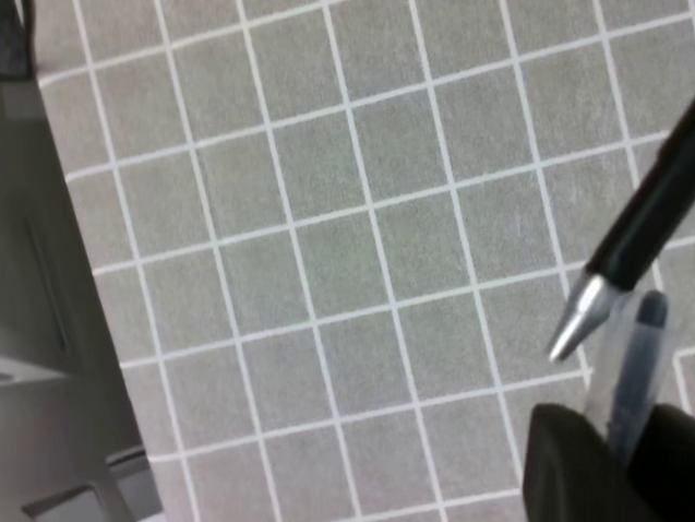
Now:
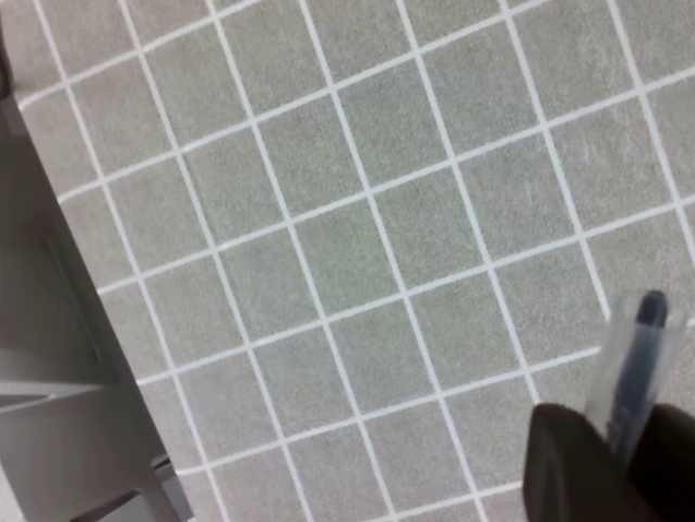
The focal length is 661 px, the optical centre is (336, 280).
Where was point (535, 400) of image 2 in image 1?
[505, 418]
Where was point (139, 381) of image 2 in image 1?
[123, 364]
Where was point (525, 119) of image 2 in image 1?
[521, 157]
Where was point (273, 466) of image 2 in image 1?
[247, 460]
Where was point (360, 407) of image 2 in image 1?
[339, 410]
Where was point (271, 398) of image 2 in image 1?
[253, 392]
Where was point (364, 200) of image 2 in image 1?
[365, 213]
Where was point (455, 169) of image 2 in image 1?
[453, 194]
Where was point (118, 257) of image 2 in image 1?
[119, 240]
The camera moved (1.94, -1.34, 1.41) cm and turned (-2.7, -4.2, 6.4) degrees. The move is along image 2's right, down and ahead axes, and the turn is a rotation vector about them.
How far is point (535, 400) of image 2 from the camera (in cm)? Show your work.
Match in image 1: (505, 418)
Lens distortion: small
With the camera's turn undone = (505, 418) rotated by (2.7, 4.2, -6.4) degrees = (569, 366)
Shift in x = 569 − 535 = 34 px
Pixels from centre = 569 − 336 = 233 px
Depth = (focal length × move right − pixels from centre × move ahead) / shift = (661 × 1.94 − 233 × 1.41) / 34 = (1282.34 − 328.53) / 34 = 953.81 / 34 = 28.1 cm
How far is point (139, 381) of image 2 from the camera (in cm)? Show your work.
Match in image 1: (123, 364)
Lens distortion: small
With the camera's turn undone = (123, 364) rotated by (2.7, 4.2, -6.4) degrees = (185, 351)
Shift in x = 185 − 139 = 46 px
Pixels from centre = 185 − 336 = -151 px
Depth = (focal length × move right − pixels from centre × move ahead) / shift = (661 × 1.94 − (-151) × 1.41) / 46 = (1282.34 − (-212.91)) / 46 = 1495.25 / 46 = 32.5 cm
